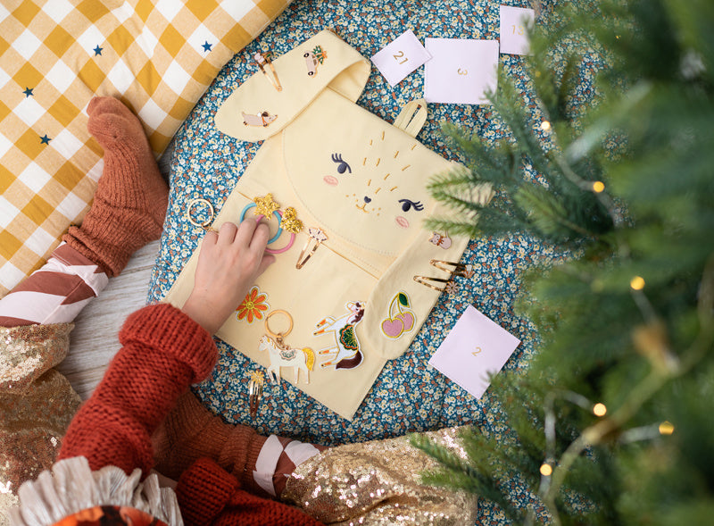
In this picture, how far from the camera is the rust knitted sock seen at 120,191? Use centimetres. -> About 68.4 cm
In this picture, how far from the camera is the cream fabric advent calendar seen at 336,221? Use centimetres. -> About 66.5 cm
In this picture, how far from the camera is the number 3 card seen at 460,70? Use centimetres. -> About 68.1 cm
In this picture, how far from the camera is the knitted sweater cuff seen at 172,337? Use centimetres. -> About 57.9 cm
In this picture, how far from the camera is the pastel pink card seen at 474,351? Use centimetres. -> About 66.6 cm
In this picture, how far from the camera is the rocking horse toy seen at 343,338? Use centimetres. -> About 67.2 cm
